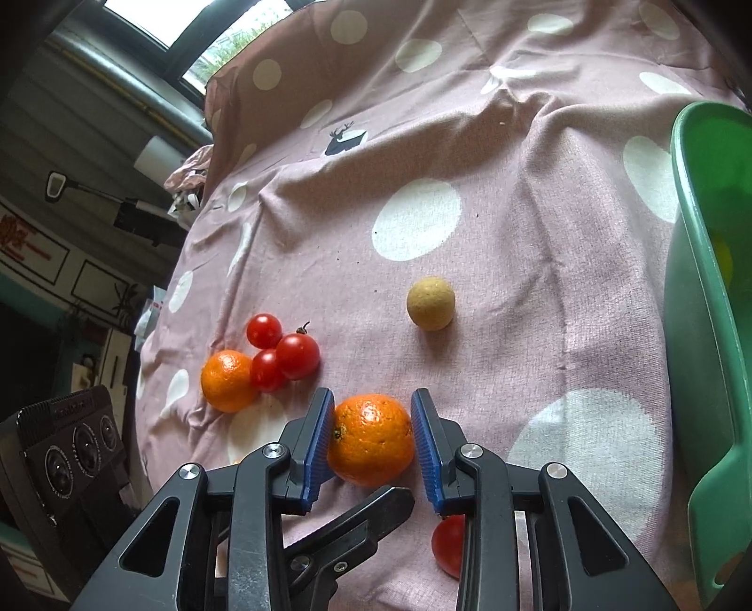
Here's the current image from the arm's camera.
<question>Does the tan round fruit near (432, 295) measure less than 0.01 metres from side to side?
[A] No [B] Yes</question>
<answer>[A]</answer>
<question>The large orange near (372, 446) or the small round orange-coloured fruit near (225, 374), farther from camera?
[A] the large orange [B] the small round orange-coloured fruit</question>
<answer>[B]</answer>
